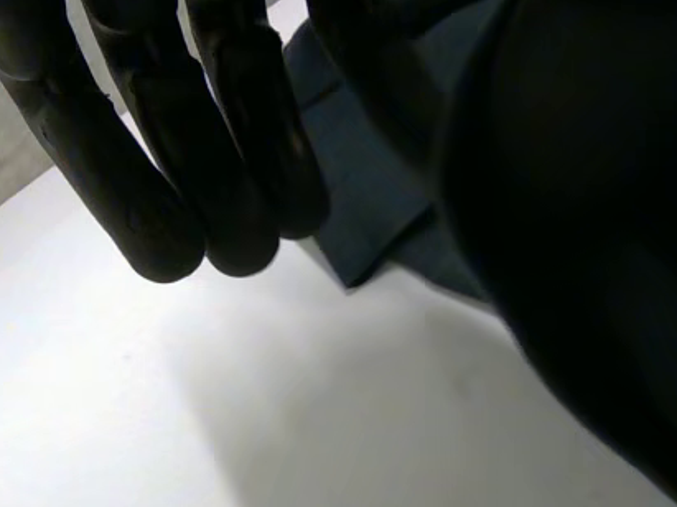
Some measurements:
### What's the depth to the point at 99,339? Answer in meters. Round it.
0.31

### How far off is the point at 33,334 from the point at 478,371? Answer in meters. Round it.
0.26

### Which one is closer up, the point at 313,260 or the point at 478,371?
point at 478,371

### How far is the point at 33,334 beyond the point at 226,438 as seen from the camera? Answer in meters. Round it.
0.13

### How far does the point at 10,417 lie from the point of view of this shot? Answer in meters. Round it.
0.30

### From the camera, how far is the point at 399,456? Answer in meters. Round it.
0.19

